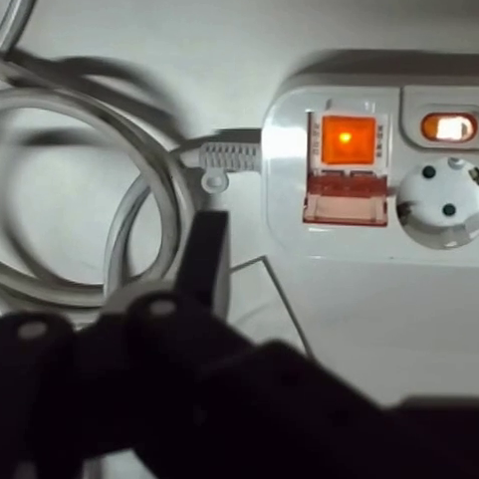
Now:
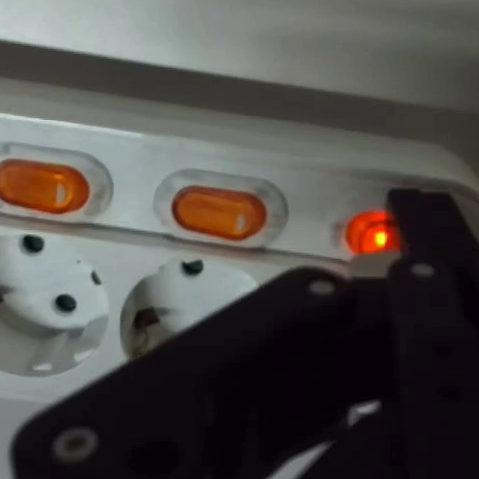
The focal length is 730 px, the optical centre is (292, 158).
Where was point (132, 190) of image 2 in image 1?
out of view
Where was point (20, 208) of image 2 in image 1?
out of view
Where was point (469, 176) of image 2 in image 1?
out of view
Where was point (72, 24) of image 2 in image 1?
out of view
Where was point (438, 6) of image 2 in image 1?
out of view
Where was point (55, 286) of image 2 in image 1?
out of view
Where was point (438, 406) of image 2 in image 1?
on the gripper
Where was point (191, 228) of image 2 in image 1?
out of view
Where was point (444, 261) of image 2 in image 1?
on the gripper
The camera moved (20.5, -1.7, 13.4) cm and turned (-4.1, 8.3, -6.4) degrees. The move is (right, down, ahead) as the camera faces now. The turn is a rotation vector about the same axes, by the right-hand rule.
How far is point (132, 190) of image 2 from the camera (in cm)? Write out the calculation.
In image 1: out of view, so can't triangulate
Depth ≈ 17.2 cm
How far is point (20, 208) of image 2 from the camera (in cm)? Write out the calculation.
In image 1: out of view, so can't triangulate
Depth ≈ 17.2 cm
